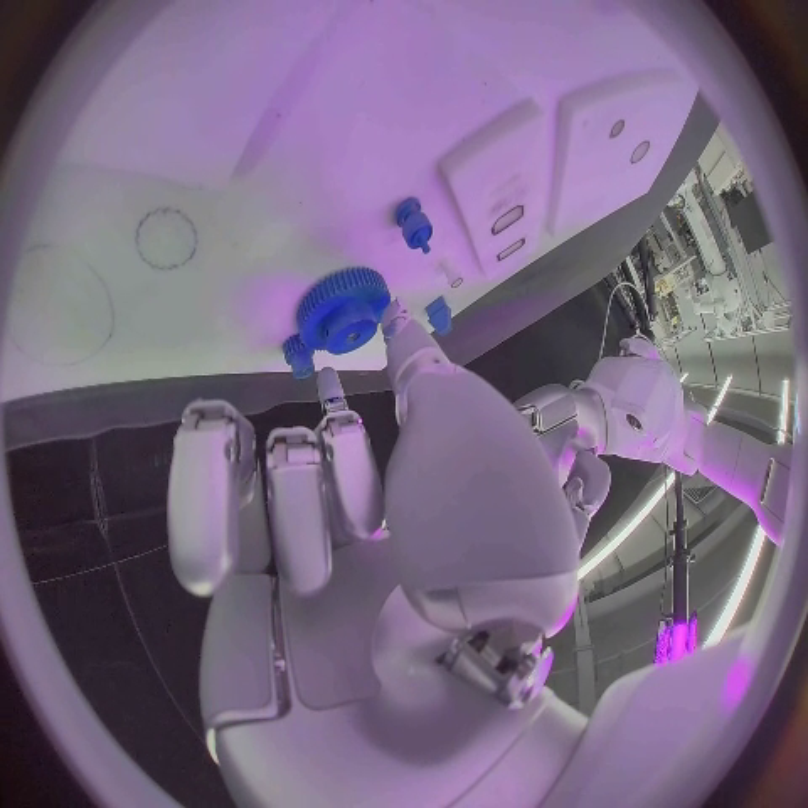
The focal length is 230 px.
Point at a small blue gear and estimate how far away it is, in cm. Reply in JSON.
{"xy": [344, 310], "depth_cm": 11.8}
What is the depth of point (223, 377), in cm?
13.4
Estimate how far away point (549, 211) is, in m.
0.122
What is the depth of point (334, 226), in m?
0.085
